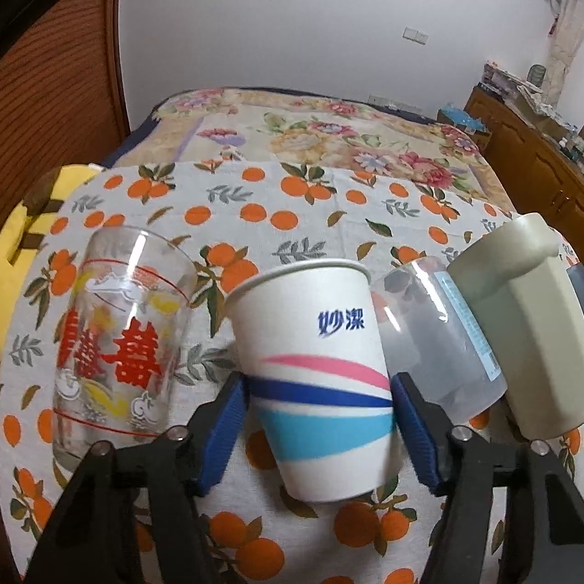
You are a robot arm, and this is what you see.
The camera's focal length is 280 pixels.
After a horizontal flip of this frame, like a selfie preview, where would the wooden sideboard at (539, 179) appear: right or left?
Left.
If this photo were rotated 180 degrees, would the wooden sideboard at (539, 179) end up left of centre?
Yes.
